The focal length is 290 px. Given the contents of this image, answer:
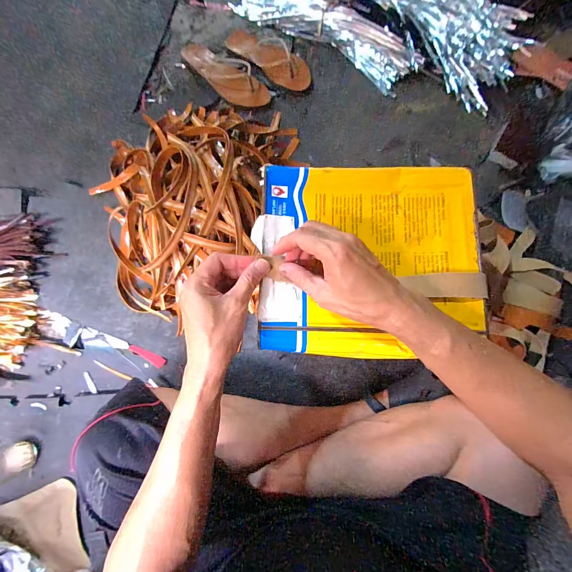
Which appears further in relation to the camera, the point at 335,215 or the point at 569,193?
the point at 569,193

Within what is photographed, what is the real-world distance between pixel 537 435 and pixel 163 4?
1136 mm

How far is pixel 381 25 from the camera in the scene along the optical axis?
2.272 ft

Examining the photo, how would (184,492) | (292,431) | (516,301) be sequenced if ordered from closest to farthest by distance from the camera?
(184,492) → (292,431) → (516,301)

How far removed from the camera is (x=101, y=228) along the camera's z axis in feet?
2.02

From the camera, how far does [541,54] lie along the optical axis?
2.387ft

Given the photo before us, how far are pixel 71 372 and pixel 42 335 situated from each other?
0.340 ft

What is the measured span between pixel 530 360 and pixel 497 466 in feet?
0.89

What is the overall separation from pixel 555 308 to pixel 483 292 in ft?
0.98

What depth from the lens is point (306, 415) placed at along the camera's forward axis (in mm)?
471

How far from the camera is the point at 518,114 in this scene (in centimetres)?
64.2

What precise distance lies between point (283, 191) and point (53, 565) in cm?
71.1

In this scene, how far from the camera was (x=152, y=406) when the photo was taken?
0.39m

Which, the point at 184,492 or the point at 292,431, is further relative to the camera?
the point at 292,431

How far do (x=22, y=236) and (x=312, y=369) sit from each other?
626 mm

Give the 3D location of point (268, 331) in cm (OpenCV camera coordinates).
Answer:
(-2.0, 5.2, 32.7)

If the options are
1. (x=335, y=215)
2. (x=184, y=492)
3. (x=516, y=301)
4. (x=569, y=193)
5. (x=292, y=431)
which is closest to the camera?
(x=184, y=492)

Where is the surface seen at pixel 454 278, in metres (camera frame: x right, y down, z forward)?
(0.190, -0.009, 0.324)

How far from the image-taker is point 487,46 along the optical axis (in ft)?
2.05

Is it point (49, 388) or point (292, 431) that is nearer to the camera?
point (292, 431)

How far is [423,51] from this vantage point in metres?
0.67

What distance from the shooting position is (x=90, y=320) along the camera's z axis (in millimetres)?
573

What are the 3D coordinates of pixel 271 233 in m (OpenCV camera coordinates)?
(-0.018, -0.063, 0.345)
